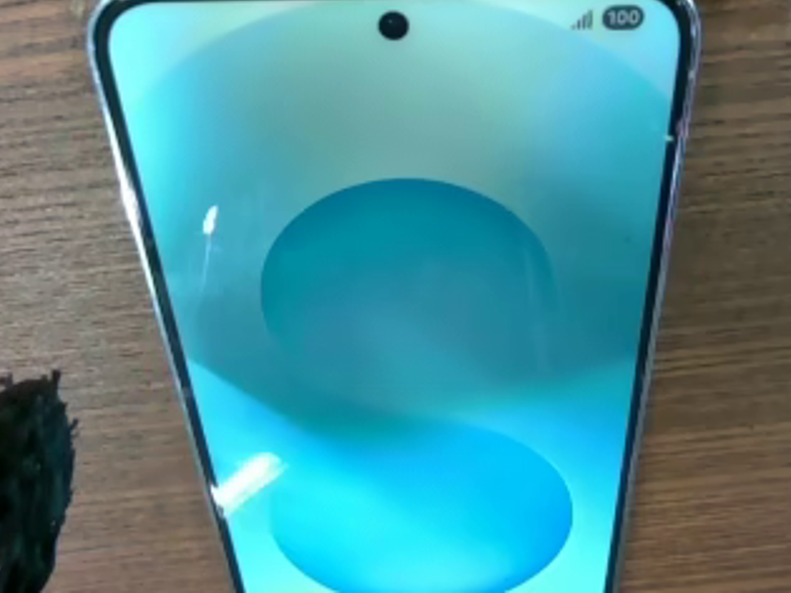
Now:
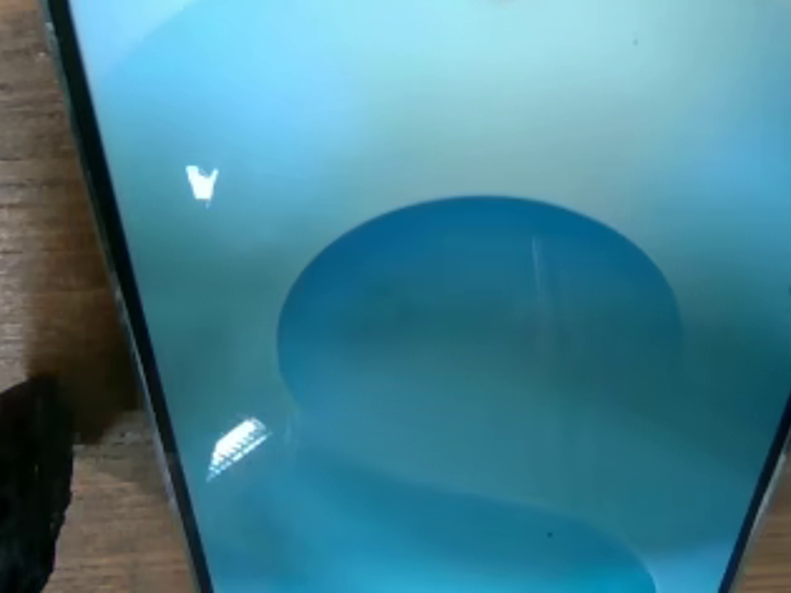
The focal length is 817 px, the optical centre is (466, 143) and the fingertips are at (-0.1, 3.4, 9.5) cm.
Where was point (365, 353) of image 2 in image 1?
[325, 299]
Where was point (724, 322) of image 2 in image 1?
[582, 266]
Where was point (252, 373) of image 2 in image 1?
[244, 318]
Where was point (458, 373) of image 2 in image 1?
[394, 312]
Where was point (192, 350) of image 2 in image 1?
[200, 306]
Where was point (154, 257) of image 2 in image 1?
[172, 239]
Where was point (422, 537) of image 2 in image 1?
[379, 450]
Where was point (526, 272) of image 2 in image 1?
[433, 233]
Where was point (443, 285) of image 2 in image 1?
[376, 245]
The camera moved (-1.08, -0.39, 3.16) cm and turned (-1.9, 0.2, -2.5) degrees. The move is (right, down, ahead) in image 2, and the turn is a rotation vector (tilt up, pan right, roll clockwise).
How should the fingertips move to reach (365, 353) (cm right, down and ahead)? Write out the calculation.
In image 1: (325, 299)
Lens distortion: small
With the camera's turn undone = (325, 299) rotated by (1.9, -0.2, 2.5) degrees = (317, 265)
Parallax in y = 265 - 353 = -88 px
Pixels from centre = 265 - 143 = 122 px
Depth = (focal length * move down - pixels from centre * move ahead) / parallax = (817 * (-0.39) - 122 * 3.16) / (-88) = (-318.63 - 385.52) / (-88) = -704.15 / (-88) = 8.0 cm
Right of the camera = (x - centre x) * depth / focal length = (365 - 466) * 8.0 / 817 = -1.0 cm
Down from the camera = (y - centre y) * depth / focal length = (353 - 143) * 8.0 / 817 = 2.1 cm
Offset = (right, down, depth) - fingertips = (-1.0, 2.1, 8.0) - (-0.1, 3.4, 9.5) = (-0.9, -1.3, -1.5) cm
Between the fingers? no
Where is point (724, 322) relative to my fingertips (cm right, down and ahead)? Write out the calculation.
In image 1: (582, 266)
Lens distortion: small
With the camera's turn undone = (582, 266) rotated by (1.9, -0.2, 2.5) degrees = (574, 243)
Parallax in x = 574 - 724 = -150 px
Pixels from centre = 574 - 466 = 108 px
Depth = (focal length * move right - pixels from centre * move ahead) / parallax = (817 * (-1.08) - 108 * 3.16) / (-150) = (-882.36 - 341.28) / (-150) = -1223.64 / (-150) = 8.2 cm
Right of the camera = (x - centre x) * depth / focal length = (724 - 466) * 8.2 / 817 = 2.6 cm
Down from the camera = (y - centre y) * depth / focal length = (322 - 143) * 8.2 / 817 = 1.8 cm
Offset = (right, down, depth) - fingertips = (2.6, 1.8, 8.2) - (-0.1, 3.4, 9.5) = (2.7, -1.6, -1.3) cm
Between the fingers? no
